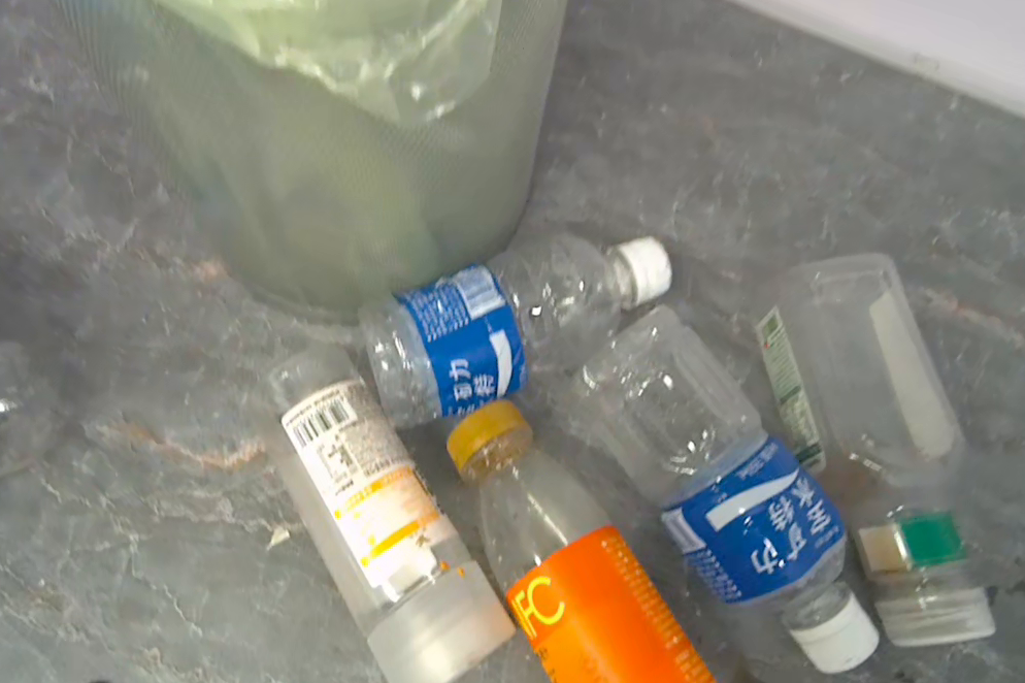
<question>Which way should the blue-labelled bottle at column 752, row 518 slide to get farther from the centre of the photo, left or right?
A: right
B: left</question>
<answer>A</answer>
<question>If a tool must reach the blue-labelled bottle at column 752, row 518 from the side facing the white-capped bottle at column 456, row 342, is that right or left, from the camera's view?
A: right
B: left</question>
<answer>B</answer>
